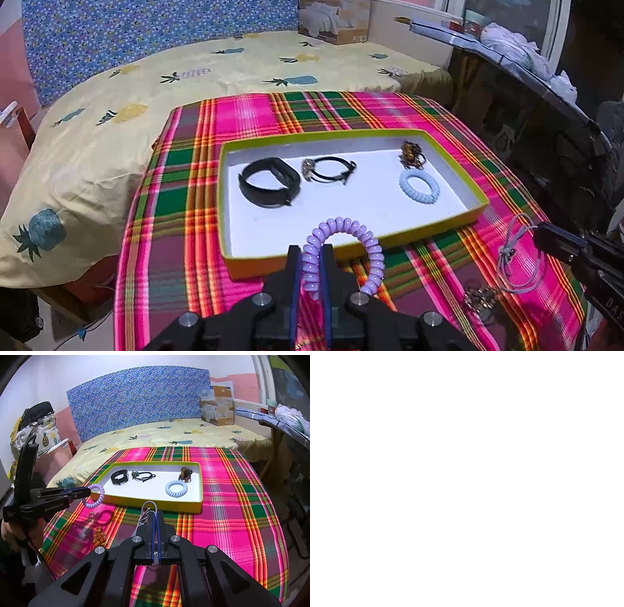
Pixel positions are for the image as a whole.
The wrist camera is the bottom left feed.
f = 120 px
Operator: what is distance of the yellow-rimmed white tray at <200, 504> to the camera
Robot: Approx. 201mm
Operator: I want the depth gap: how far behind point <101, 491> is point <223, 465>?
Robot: Approx. 126mm
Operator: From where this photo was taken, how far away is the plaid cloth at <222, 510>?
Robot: Approx. 213mm
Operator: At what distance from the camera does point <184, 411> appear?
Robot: Approx. 1352mm
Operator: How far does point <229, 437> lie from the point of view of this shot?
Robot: Approx. 774mm
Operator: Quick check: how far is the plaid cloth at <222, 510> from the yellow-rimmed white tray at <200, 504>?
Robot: Approx. 62mm
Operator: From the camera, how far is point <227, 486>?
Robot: Approx. 262mm
